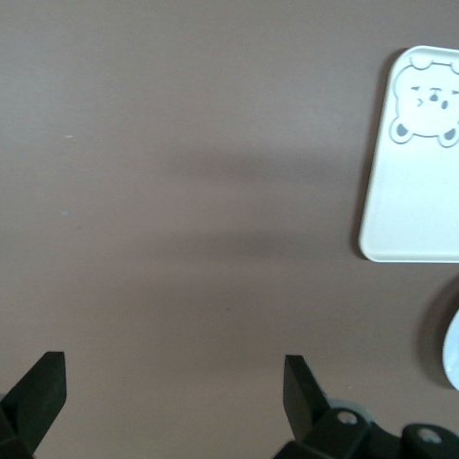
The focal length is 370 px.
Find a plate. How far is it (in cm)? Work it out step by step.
Location: (435, 191)
Opposite edges: (430, 47), (430, 261)
Span in the image = 261 − 47 = 214 px
Real span ≈ 27.8 cm
Depth = focal length × real span / span in the image = 370 × 27.8 / 214 = 48.1 cm
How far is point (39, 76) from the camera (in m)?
0.38
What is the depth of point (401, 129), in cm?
46.0
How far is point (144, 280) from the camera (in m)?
0.46
